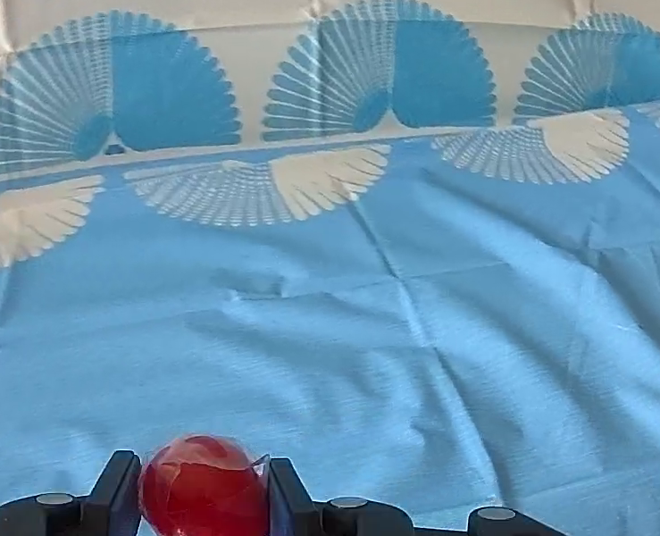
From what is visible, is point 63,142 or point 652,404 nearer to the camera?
point 652,404

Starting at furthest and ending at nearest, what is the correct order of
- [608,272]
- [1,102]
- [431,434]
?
[1,102]
[608,272]
[431,434]

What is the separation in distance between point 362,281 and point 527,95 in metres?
0.390

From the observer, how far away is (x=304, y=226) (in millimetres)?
593

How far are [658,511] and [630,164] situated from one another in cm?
44.7

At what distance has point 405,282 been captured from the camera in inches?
20.42

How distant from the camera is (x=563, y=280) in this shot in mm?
508

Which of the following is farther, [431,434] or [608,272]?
[608,272]

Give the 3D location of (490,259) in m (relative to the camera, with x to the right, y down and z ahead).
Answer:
(0.133, -0.008, 0.541)

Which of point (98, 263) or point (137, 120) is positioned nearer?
point (98, 263)

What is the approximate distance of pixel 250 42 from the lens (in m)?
0.670

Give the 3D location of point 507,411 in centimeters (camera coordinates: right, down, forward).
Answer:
(11.4, 8.8, 40.6)

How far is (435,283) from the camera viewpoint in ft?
1.696

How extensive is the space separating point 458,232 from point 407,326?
5.26 inches

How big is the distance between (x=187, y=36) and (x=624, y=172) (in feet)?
1.567

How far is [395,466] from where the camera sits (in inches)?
14.68

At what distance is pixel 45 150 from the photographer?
65.1 centimetres

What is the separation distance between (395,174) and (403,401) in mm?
304

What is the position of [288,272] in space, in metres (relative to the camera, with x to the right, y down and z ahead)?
(-0.033, 0.004, 0.533)

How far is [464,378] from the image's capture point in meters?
0.433

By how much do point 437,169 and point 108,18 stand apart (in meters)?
0.366

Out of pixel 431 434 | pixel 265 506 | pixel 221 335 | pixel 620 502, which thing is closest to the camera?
pixel 265 506

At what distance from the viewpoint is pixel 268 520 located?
0.396 ft
